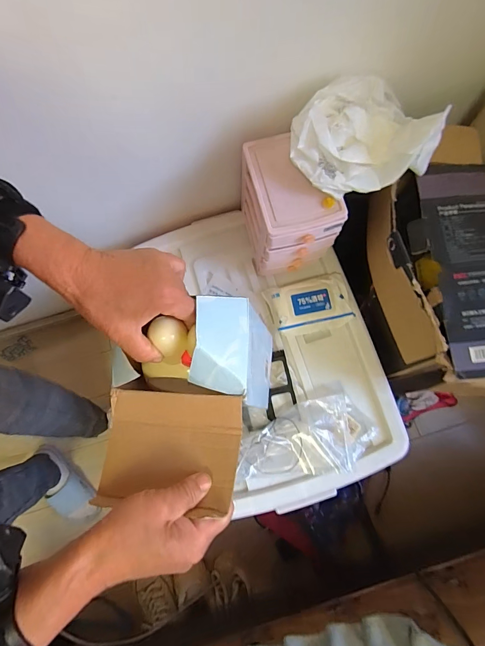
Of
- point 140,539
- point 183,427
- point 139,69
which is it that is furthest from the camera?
point 139,69

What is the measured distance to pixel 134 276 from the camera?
0.980 feet

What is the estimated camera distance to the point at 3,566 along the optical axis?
0.780 feet

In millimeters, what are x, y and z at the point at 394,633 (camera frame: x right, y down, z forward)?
(196, 401, 444)

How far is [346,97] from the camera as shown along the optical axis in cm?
52.6

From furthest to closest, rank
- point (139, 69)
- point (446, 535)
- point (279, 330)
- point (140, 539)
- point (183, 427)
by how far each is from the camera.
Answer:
point (446, 535), point (279, 330), point (139, 69), point (183, 427), point (140, 539)

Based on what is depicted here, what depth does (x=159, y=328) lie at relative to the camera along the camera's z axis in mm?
333

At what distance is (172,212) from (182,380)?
47.4 centimetres

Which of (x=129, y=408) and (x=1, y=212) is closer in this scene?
(x=1, y=212)

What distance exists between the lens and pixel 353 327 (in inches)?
27.93

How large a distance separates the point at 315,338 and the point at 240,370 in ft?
1.374

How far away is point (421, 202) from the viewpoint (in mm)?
549

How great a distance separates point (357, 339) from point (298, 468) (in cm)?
28.1

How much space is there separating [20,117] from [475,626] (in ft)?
3.127

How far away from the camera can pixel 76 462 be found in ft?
3.310

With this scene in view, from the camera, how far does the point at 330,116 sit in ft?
1.706

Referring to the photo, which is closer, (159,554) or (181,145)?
(159,554)

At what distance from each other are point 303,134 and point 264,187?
9.8 cm

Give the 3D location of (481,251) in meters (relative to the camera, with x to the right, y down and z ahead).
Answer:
(0.369, -0.110, 0.532)

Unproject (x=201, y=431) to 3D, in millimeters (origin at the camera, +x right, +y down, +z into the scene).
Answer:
(-41, 107, 342)

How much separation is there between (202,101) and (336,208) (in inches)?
10.80

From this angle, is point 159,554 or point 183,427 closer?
point 159,554

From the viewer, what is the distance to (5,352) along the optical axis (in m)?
1.102
